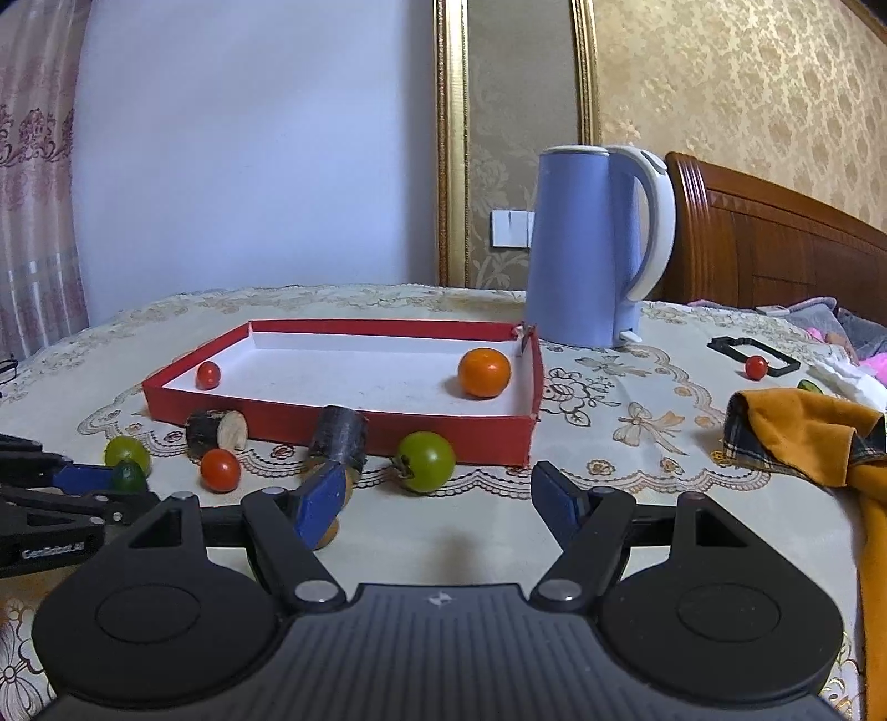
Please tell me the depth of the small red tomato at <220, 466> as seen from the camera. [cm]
21.9 cm
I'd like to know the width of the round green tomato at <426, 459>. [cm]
3.2 cm
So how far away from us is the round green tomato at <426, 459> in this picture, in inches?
8.7 in
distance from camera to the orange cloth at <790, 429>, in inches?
9.1 in
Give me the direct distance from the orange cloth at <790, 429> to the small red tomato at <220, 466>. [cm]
40.1 cm
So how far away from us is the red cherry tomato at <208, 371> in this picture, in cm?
34.9 cm
